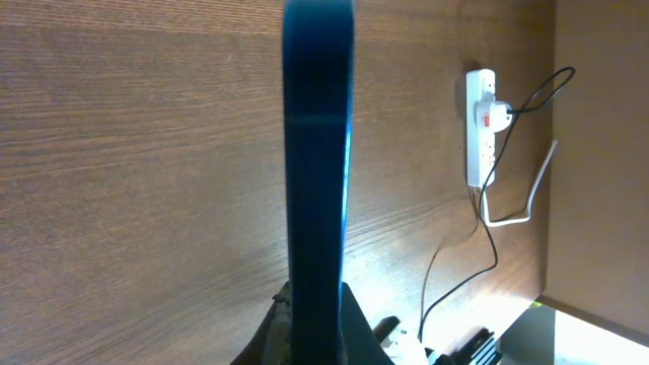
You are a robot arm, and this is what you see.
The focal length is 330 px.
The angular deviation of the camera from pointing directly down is 38 degrees.
